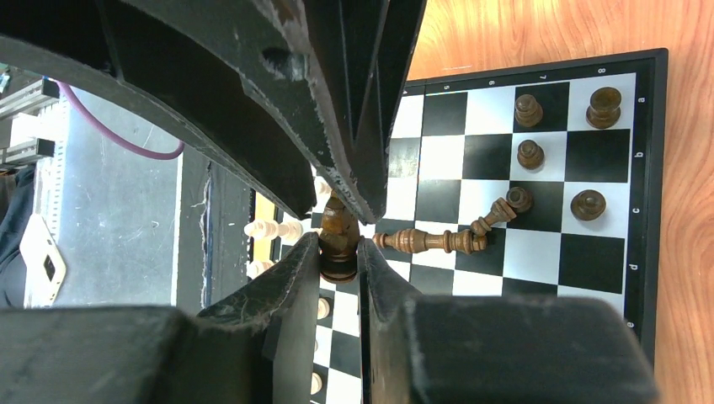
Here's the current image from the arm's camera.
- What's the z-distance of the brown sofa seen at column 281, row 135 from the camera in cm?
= no brown sofa visible
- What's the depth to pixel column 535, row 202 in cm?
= 22.8
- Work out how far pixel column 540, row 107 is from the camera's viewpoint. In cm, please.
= 22.7
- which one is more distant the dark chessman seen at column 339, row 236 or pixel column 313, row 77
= dark chessman seen at column 339, row 236
